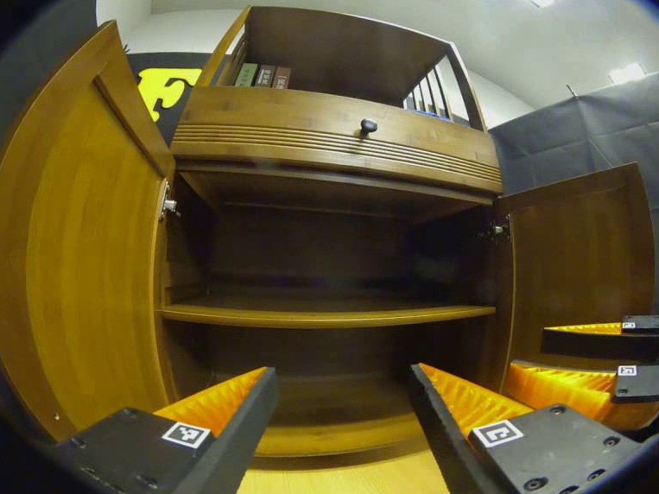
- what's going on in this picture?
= a robot gripper with orange-padded fingers is in front of a wooden cabinet whose two doors are open, showing empty shelves.
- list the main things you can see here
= wooden cabinet, open doors, drawer, books, gripper fingers
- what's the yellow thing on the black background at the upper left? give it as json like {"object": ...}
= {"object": "letter f"}
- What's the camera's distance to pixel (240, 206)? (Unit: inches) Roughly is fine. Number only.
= 27
